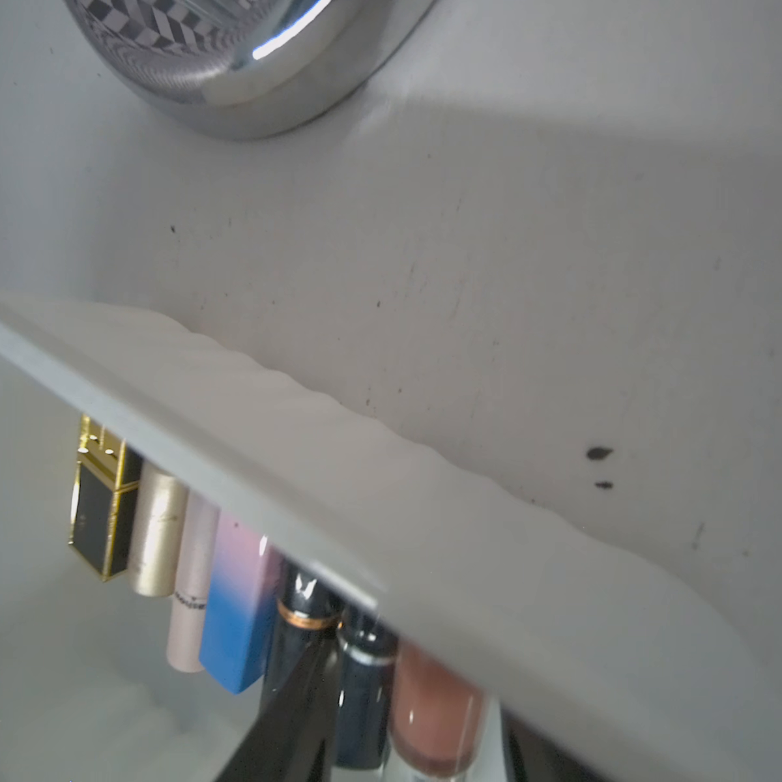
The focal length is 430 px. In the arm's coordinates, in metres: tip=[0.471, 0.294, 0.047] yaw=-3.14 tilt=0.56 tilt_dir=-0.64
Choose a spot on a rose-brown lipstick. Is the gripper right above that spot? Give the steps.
Rose-brown lipstick: pixel (433, 710)
Where the gripper would land: (443, 590)
Gap right in the image ~ 0.006 m (measured parallel to the ground, though from here the point appears left of the landing spot)
Gap up in the image ~ -0.014 m
Image right, in the arm's axes = (cos(yaw), sin(yaw)) = (cos(-3.14), sin(-3.14)) = (-1.000, -0.002)
Image up, in the arm's axes = (-sin(yaw), cos(yaw)) = (0.002, -1.000)
Move = gap right * image right + gap up * image up = 0.006 * (-1.000, -0.002) + (-0.014) * (0.002, -1.000) = (-0.006, 0.014) m
Target = tip + move = (0.471, 0.294) + (-0.006, 0.014) = (0.465, 0.308) m
Distance to move = sqrt((-0.006)**2 + 0.014**2) = 0.015 m
Lined up (within 0.02 m)? 0.015 < 0.02, so yes
